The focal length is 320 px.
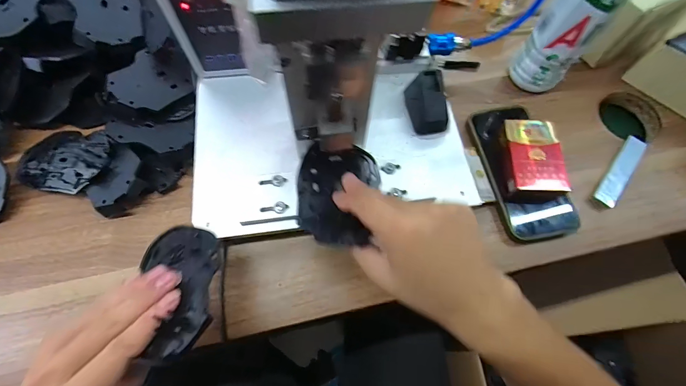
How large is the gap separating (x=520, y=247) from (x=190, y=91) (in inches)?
17.04

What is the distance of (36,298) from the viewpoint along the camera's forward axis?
32.2 cm

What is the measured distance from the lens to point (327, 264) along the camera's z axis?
1.118 feet

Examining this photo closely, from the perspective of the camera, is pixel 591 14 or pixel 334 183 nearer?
pixel 334 183

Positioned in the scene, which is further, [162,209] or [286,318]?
[162,209]

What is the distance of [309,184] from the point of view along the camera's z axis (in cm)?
29.3

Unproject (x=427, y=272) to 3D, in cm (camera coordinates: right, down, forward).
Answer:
(5.7, 5.4, 21.7)

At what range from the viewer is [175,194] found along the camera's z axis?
1.216 feet

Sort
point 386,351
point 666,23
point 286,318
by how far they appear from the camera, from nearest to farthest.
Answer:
point 286,318
point 666,23
point 386,351

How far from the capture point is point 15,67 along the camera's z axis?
0.36 metres

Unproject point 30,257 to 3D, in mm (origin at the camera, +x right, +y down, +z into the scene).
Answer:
(-326, 67, 336)

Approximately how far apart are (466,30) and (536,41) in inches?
5.62

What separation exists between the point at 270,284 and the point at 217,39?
10.80 inches

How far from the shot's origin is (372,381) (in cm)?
56.2

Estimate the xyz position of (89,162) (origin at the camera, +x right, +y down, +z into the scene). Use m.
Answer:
(-0.283, -0.034, 0.358)

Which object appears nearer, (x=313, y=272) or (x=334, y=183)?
(x=334, y=183)

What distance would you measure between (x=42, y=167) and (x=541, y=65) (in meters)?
0.60

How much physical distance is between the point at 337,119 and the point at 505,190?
0.23 metres

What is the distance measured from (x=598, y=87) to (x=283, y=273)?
0.48m

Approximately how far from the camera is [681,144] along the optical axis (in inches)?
15.91

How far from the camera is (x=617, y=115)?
477mm

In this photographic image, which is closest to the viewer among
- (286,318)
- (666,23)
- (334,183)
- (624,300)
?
(334,183)

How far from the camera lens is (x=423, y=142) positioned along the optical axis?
1.217 feet
